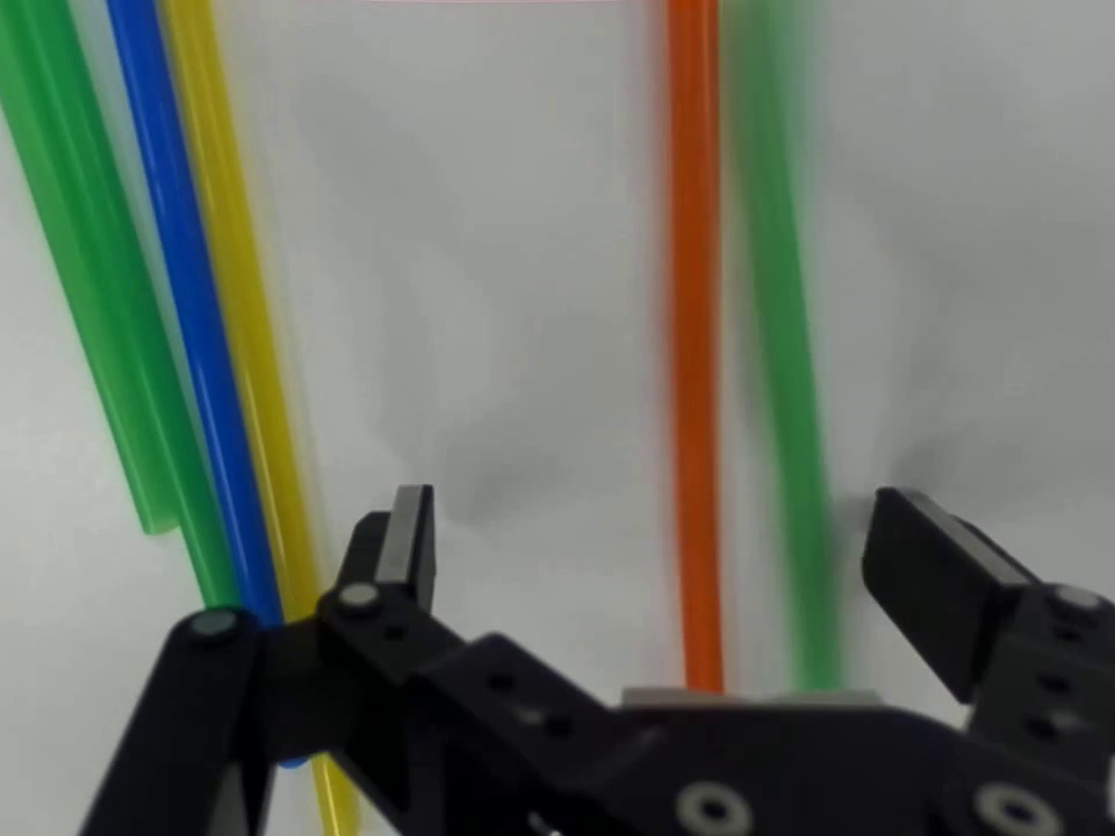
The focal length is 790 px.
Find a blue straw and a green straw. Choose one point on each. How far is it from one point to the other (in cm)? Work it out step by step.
Blue straw: at (143, 83), depth ≈ 13.4 cm
Green straw: at (137, 408), depth ≈ 15.5 cm
Gap in the image plane ≈ 5.6 cm
Depth gap = 15.5 - 13.4 = 2.1 cm
Distance = sqrt(gap in the image plane^2 + depth gap^2) = sqrt(5.6^2 + 2.1^2) = 6.0 cm
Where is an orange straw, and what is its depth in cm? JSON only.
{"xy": [690, 129], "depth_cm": 13.5}
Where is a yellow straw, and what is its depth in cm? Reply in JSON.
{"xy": [241, 274], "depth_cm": 14.6}
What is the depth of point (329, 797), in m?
0.19
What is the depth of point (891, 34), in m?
0.13
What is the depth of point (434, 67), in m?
0.13
